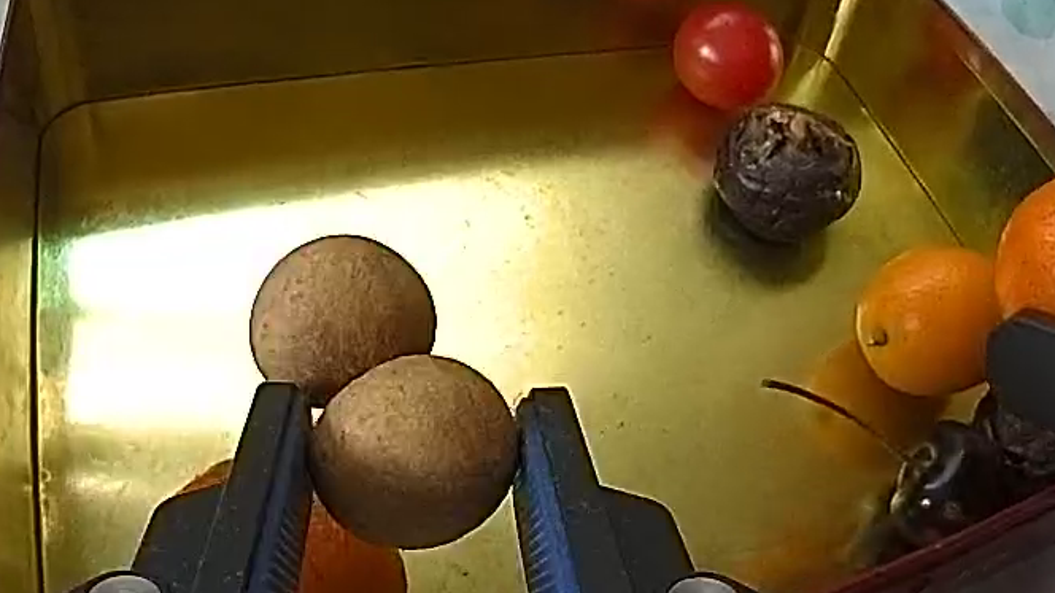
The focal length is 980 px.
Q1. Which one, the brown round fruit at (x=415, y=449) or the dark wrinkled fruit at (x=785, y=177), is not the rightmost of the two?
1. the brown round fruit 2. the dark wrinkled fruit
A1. 1

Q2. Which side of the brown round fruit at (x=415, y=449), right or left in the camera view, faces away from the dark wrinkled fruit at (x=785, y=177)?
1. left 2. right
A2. 1

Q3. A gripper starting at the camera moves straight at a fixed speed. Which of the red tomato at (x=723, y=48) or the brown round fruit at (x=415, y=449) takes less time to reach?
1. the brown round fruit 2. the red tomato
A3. 1

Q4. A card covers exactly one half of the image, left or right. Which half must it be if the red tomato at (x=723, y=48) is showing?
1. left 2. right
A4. 1

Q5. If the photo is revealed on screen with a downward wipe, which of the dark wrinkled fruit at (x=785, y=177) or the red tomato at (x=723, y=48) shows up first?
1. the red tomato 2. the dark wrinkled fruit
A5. 1

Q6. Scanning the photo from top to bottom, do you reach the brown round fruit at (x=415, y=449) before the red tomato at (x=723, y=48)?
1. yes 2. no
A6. 2

